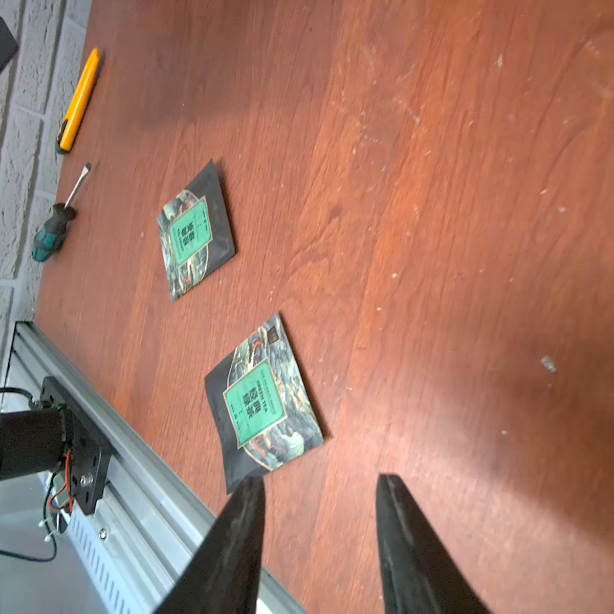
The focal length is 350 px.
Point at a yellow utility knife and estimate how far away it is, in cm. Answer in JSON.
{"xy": [91, 71], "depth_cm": 46.9}
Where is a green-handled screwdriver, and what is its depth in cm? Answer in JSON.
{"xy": [50, 237], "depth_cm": 47.9}
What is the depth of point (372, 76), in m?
0.196
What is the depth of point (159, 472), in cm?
28.9
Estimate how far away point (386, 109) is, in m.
0.189
